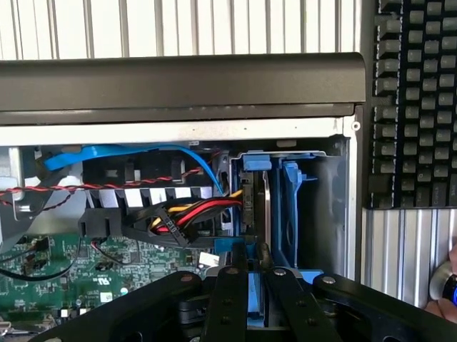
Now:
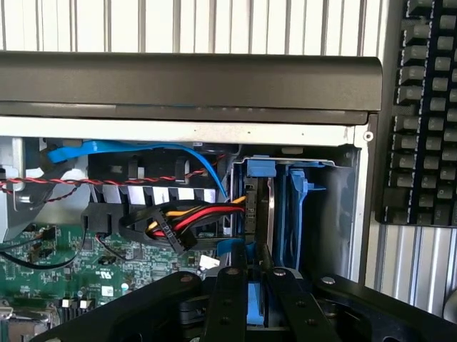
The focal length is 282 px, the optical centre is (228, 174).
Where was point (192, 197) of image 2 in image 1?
[189, 195]
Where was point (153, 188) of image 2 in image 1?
[150, 189]
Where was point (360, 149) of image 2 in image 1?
[349, 138]
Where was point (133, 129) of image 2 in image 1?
[132, 132]
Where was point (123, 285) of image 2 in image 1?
[122, 289]
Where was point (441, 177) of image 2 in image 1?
[420, 161]
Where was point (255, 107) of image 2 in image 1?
[249, 104]
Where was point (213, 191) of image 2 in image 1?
[209, 188]
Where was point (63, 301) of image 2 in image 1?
[62, 310]
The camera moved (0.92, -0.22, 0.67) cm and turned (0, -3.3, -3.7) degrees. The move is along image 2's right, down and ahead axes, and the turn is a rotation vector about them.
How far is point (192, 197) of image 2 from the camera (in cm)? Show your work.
Same point in image 1: (189, 195)
Lens distortion: small
Without the rotation = (189, 195) rotated by (0, 3.3, 3.7) degrees = (204, 193)
Shift in x = 204 - 192 = 12 px
Pixels from centre = 204 - 228 = -24 px
Depth = (focal length * move right - pixels from centre * move ahead) / shift = (282 * 0.92 - (-24) * 0.67) / 12 = (259.44 - (-16.08)) / 12 = 275.52 / 12 = 23.0 cm
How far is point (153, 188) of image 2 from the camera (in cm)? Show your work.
Same point in image 1: (150, 189)
Lens distortion: small
Without the rotation = (150, 189) rotated by (0, 3.3, 3.7) degrees = (166, 184)
Shift in x = 166 - 153 = 13 px
Pixels from centre = 166 - 228 = -62 px
Depth = (focal length * move right - pixels from centre * move ahead) / shift = (282 * 0.92 - (-62) * 0.67) / 13 = (259.44 - (-41.54)) / 13 = 300.98 / 13 = 23.2 cm
